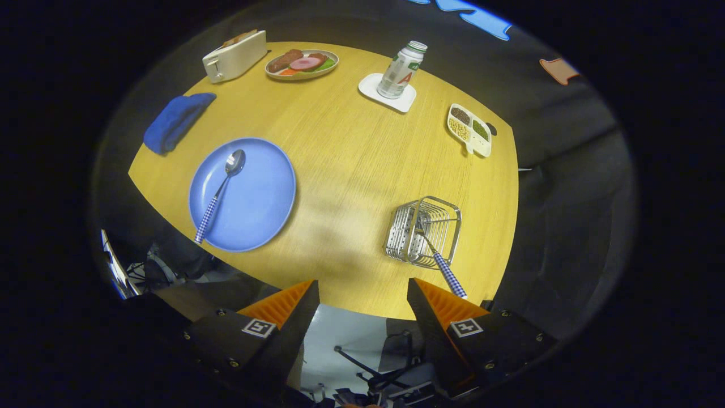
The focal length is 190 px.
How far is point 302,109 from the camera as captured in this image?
12.58 inches

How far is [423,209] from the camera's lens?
12.62 inches

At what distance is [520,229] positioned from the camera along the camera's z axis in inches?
18.19

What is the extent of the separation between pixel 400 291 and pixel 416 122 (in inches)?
16.39

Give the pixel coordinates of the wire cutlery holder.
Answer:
(429,229)

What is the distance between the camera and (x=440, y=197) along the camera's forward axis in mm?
353

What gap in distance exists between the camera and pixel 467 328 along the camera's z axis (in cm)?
6.2

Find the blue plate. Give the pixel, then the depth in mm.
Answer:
(266, 198), 272 mm

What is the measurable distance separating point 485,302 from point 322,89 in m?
0.724

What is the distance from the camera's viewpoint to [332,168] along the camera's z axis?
315 mm

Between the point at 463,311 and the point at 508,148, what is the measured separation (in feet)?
2.052

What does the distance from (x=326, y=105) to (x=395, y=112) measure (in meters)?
0.155

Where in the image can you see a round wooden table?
(362, 170)

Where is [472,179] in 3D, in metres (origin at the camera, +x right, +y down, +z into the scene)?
(0.247, -0.085, 0.380)

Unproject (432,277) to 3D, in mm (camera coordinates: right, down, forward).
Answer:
(130, 149, 329)

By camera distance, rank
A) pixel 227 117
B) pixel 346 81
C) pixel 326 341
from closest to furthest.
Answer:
pixel 227 117 < pixel 346 81 < pixel 326 341

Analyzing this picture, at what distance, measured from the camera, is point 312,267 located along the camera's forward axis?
28.4cm

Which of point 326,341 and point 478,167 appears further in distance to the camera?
point 326,341

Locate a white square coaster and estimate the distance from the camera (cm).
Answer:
[402, 103], 36.9 cm

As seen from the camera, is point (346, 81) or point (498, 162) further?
point (498, 162)

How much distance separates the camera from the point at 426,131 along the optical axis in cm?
37.5
